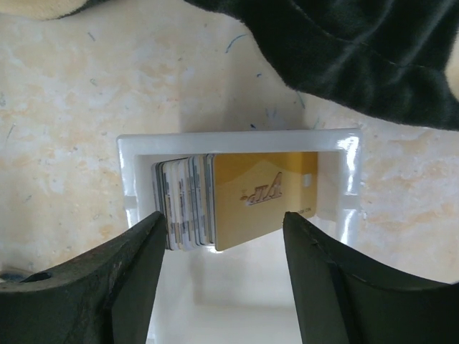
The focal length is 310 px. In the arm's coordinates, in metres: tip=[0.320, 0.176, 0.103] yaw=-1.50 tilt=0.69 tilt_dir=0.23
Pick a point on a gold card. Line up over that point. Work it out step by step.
Gold card: pixel (266, 183)
Going straight down, the gripper lands at: (231, 204)
Offset right in the image ≈ 0.019 m
Offset up in the image ≈ 0.008 m
Image right, in the arm's axes = (cos(yaw), sin(yaw)) = (cos(-1.50), sin(-1.50)) = (0.071, -0.997)
Image up, in the arm's axes = (-sin(yaw), cos(yaw)) = (0.997, 0.071)
Move = offset right × image right + offset up × image up = 0.019 × (0.071, -0.997) + 0.008 × (0.997, 0.071) = (0.009, -0.018) m
Goal = tip + move = (0.320, 0.176) + (0.009, -0.018) = (0.329, 0.158) m
Length of the move = √(0.009² + (-0.018)²) = 0.02012 m
Lined up before the move (within 0.02 m)? 0.02012 ≥ 0.02, so no
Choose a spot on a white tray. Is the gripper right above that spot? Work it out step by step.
White tray: pixel (224, 294)
Going straight down, the gripper lands at: (231, 204)
Offset right in the image ≈ -0.015 m
Offset up in the image ≈ -0.101 m
Image right, in the arm's axes = (cos(yaw), sin(yaw)) = (cos(-1.50), sin(-1.50)) = (0.071, -0.997)
Image up, in the arm's axes = (-sin(yaw), cos(yaw)) = (0.997, 0.071)
Move = offset right × image right + offset up × image up = -0.015 × (0.071, -0.997) + (-0.101) × (0.997, 0.071) = (-0.102, 0.008) m
Goal = tip + move = (0.320, 0.176) + (-0.102, 0.008) = (0.218, 0.184) m
Length of the move = √((-0.102)² + 0.008²) = 0.102 m
Lined up (within 0.02 m)? 0.102 ≥ 0.02, so no
